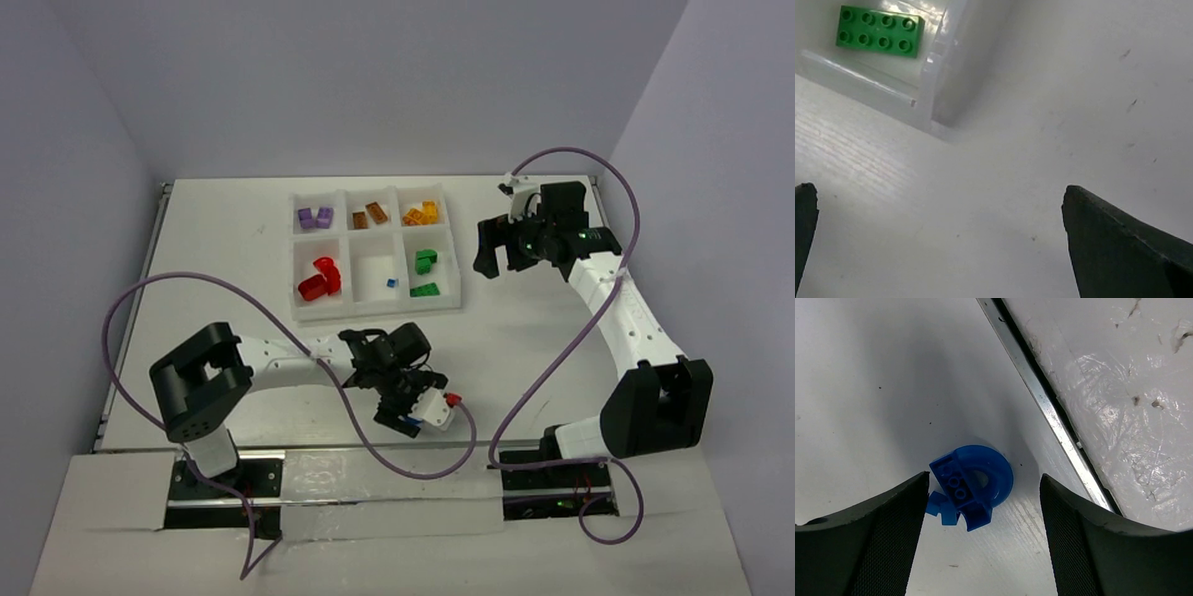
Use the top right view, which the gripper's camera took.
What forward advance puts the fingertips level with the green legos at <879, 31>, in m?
Still 0.191 metres.
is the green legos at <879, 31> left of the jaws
yes
